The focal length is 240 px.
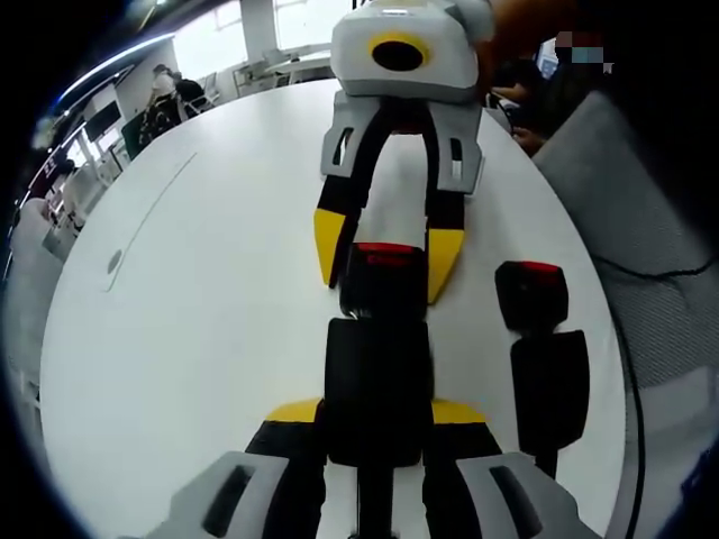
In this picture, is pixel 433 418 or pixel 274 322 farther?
pixel 274 322

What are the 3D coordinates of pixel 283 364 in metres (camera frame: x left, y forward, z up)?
(0.052, 0.133, -0.048)

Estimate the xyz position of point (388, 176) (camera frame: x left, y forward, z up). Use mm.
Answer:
(-19, 216, 107)

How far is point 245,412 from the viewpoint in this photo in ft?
0.384

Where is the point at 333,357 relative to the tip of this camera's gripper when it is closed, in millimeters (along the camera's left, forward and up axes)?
(19, -15, 27)

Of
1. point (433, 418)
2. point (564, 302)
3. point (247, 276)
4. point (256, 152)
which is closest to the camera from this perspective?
point (433, 418)

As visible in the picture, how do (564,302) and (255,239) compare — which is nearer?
(564,302)

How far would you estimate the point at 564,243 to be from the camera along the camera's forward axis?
0.593 feet

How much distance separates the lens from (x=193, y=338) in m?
0.139

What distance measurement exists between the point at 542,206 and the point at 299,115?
39.4 cm

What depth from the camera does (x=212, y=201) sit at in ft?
0.692

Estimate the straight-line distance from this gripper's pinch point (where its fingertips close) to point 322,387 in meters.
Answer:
0.032

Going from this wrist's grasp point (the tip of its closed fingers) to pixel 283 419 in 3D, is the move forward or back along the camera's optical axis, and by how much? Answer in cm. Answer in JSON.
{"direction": "back", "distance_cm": 3.3}

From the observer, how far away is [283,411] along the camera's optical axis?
0.088 meters

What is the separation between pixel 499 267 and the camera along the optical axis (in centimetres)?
14.8

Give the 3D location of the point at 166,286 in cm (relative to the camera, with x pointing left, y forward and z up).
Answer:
(18.5, 16.0, -0.1)

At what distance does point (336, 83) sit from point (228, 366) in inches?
25.76

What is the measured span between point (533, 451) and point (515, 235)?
17.5 cm

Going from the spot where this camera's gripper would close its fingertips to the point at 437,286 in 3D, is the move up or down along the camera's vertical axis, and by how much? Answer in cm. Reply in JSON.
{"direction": "up", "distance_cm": 5.8}

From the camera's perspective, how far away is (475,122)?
0.107m

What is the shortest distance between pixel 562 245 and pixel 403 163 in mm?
188

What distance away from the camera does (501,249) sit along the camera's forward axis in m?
0.174

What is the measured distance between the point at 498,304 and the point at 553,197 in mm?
198

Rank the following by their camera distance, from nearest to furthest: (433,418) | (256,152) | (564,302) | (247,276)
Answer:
(433,418) < (564,302) < (247,276) < (256,152)

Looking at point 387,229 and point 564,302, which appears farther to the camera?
point 387,229

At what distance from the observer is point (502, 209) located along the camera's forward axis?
19.8cm

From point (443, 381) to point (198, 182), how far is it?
35.2 centimetres
